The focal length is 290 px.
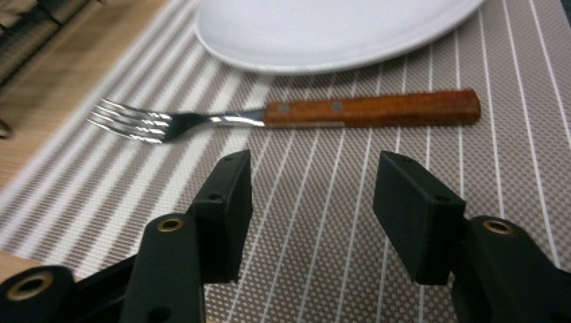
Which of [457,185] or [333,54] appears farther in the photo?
[333,54]

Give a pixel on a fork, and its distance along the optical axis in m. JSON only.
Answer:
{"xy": [290, 116], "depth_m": 0.146}

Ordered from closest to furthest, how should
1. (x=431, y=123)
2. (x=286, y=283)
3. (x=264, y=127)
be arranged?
(x=286, y=283)
(x=431, y=123)
(x=264, y=127)

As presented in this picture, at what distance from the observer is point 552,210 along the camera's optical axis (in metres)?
0.102

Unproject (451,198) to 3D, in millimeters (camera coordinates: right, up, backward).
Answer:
(39, -9, -68)

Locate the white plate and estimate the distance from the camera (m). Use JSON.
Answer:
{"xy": [283, 63], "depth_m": 0.158}

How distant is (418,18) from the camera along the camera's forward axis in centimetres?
17.2

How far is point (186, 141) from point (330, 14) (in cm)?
13.2

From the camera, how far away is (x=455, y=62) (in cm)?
15.3

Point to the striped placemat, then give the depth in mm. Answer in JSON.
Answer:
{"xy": [511, 155], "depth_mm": 117}

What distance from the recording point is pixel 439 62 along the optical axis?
0.156 meters

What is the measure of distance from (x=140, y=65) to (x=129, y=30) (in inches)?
2.82

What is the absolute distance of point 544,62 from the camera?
13.9 centimetres

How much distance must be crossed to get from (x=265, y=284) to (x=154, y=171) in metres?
0.091

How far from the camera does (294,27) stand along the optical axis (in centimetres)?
20.3

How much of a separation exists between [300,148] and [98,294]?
10.2 centimetres

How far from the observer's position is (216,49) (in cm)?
18.3

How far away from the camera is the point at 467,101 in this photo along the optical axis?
4.95 inches

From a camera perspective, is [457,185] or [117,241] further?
[117,241]

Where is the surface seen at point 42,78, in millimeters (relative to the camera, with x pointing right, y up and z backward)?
(-218, 74, -262)
